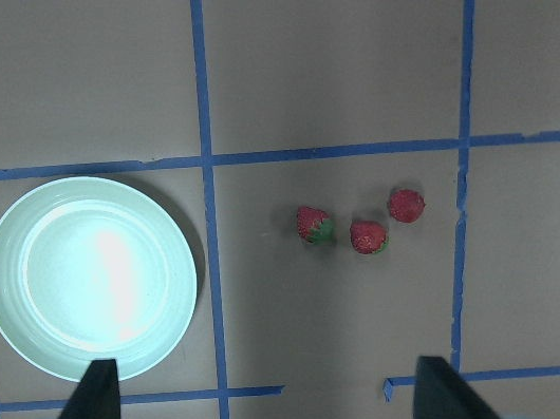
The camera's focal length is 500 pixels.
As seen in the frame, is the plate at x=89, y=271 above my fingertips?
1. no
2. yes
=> 2.
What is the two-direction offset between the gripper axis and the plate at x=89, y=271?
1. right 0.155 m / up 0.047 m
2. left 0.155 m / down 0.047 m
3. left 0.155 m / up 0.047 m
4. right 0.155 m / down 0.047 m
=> 2.
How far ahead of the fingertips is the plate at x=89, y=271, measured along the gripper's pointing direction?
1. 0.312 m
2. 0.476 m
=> 1.
